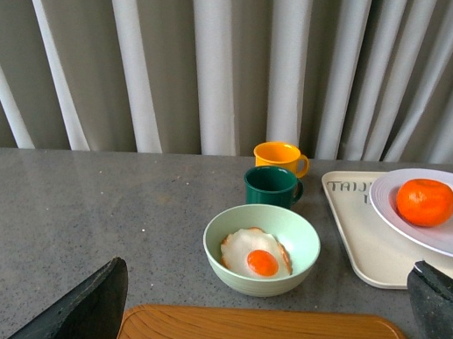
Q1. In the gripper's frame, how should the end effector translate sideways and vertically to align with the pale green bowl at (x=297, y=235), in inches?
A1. It's 2.8 inches to the right and 7.4 inches down in the gripper's frame.

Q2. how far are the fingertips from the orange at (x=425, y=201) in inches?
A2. 17.6 inches, roughly.

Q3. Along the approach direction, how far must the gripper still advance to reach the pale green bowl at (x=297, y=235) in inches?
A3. About 10.7 inches.

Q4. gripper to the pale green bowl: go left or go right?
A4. It's right for the pale green bowl.

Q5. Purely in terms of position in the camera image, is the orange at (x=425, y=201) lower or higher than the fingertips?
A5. In the camera image, the orange at (x=425, y=201) appears higher than the fingertips.

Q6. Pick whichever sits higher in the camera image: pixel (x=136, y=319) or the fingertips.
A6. In the camera image, the fingertips appear higher than pixel (x=136, y=319).

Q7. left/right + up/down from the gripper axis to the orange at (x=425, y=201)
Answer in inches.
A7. The alignment correction needed for the orange at (x=425, y=201) in the gripper's frame is 9.9 inches to the right and 6.7 inches down.

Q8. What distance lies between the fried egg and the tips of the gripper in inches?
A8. approx 12.5 inches

